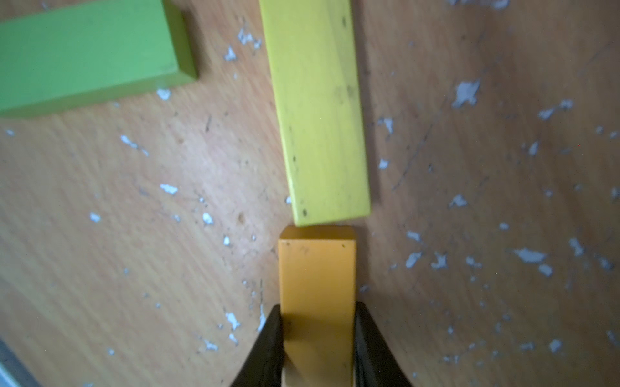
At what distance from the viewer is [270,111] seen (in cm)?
8.7

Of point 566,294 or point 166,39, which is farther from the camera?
point 566,294

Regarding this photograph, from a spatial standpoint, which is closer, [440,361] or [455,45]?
[455,45]

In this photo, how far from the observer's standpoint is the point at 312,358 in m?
0.086

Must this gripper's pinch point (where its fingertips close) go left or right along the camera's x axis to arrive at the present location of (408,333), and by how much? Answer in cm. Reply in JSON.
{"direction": "right", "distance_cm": 4.4}

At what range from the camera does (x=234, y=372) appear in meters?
0.105

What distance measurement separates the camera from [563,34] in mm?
83

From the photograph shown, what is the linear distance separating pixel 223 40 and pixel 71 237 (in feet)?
0.340

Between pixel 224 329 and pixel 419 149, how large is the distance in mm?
115

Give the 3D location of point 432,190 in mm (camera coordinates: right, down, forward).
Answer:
(51, -1, 92)

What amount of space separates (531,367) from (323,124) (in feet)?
0.479

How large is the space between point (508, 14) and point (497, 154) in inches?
1.93

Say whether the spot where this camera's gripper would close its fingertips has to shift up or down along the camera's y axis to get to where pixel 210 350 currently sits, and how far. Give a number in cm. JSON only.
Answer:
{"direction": "down", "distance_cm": 2.0}

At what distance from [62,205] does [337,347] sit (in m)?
0.129

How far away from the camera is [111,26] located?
0.236ft

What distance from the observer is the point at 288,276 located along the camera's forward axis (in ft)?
0.267

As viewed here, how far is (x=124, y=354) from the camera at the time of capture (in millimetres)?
104

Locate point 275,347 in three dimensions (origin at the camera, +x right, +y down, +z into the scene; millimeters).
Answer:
(-13, 50, 75)

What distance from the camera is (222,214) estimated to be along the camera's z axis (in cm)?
9.4

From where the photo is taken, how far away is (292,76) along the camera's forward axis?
72 mm

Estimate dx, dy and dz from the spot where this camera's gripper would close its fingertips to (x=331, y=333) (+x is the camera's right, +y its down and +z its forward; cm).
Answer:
(0.7, 0.1, -1.1)

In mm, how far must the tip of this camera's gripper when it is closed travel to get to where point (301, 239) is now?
38

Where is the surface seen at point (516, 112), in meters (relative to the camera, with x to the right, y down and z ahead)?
(0.082, -0.030, 0.087)

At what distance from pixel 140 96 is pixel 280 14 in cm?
6.4
